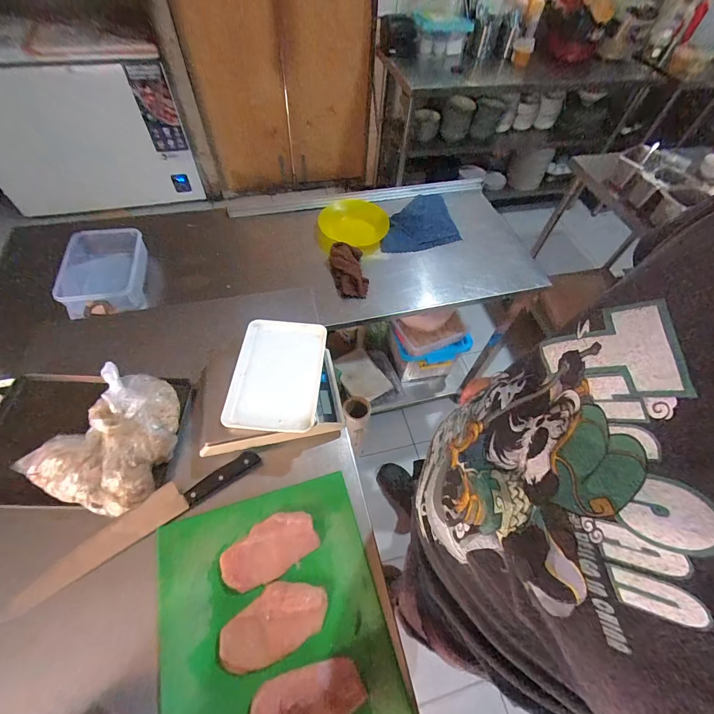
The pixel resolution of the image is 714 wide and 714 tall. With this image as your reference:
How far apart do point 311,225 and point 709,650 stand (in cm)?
114.9

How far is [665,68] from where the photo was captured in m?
1.825

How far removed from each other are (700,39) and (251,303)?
2.626 metres

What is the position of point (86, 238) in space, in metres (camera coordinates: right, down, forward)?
(-0.696, -0.304, 0.895)

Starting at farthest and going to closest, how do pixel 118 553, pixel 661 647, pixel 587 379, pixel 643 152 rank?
pixel 643 152 → pixel 118 553 → pixel 587 379 → pixel 661 647

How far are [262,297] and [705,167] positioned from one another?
1.672 meters

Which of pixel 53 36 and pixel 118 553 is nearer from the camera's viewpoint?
pixel 118 553

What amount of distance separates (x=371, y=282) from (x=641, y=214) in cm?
92.0

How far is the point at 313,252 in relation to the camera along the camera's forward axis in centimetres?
118.7

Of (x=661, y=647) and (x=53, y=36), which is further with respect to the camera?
(x=53, y=36)

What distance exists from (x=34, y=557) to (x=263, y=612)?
349mm

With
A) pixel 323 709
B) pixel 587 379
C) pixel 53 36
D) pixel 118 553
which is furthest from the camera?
pixel 53 36

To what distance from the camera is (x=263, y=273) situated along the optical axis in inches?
47.57

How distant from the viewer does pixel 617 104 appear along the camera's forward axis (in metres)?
1.953

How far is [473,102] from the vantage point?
1.595 m

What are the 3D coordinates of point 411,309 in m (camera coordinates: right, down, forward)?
(0.145, -0.128, 0.930)

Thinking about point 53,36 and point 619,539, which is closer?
point 619,539

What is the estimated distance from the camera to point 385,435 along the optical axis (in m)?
1.472

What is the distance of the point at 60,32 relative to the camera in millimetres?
1485

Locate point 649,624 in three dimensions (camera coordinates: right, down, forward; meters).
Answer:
(0.141, 0.129, 0.168)

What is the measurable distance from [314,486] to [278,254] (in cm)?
82.8

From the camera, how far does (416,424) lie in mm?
1521

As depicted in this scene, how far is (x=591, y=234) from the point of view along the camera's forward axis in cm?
158.4
